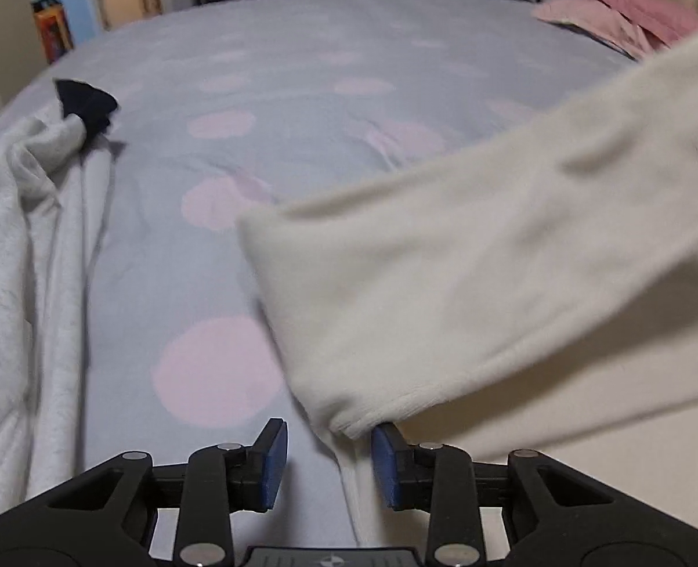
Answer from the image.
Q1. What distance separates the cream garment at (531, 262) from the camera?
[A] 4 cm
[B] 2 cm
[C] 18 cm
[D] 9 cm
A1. C

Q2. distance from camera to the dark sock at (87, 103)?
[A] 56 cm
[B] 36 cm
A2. B

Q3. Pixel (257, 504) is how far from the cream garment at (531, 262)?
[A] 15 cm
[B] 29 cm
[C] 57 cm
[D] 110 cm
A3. A

